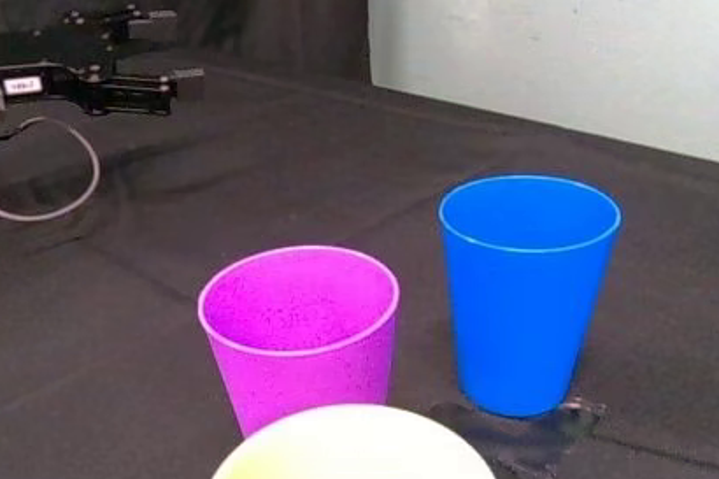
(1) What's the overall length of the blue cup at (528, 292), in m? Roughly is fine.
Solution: 0.10 m
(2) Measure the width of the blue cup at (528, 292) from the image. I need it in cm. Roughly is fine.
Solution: 5 cm
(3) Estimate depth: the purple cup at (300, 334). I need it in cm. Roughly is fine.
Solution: 26 cm
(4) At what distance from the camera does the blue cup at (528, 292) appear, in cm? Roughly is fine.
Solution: 24 cm
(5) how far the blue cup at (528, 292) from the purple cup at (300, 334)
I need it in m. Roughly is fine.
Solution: 0.08 m
